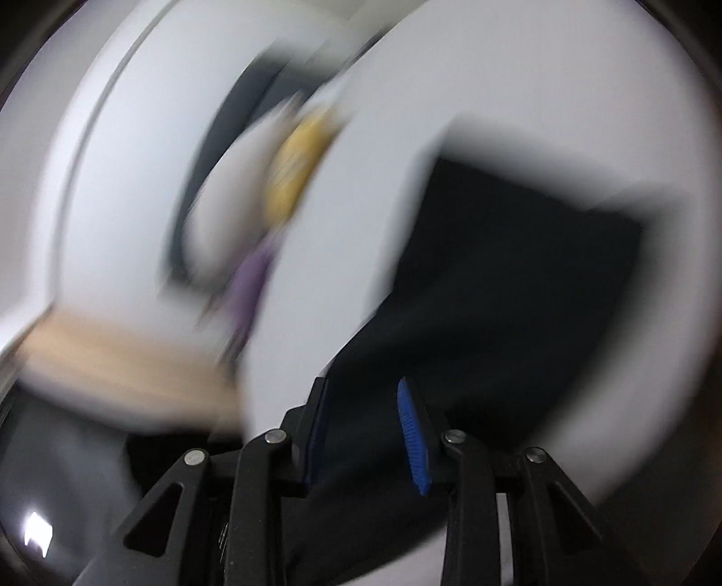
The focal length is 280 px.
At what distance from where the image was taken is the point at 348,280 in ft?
1.347

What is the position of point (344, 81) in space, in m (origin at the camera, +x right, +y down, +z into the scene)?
(-0.087, -1.182, 1.071)

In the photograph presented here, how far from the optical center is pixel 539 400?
0.117 metres

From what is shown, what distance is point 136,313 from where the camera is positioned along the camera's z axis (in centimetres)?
170.4

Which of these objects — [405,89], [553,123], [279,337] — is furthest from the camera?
[279,337]

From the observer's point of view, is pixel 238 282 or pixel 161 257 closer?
pixel 238 282

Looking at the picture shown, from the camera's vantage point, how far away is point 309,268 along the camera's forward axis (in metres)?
0.583

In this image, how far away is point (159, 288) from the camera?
1.731 metres

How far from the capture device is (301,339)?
20.42 inches

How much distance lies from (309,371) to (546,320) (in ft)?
1.273

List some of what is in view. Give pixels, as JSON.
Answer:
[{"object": "pants", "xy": [518, 270]}]

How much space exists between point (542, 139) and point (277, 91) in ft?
6.590

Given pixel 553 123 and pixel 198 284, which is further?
pixel 198 284

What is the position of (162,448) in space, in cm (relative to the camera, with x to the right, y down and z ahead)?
(-101.9, 71.3, 101.4)

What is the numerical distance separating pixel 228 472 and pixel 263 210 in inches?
50.02

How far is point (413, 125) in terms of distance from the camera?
0.355 metres

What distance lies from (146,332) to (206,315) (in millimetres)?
594

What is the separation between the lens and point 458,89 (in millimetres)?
275
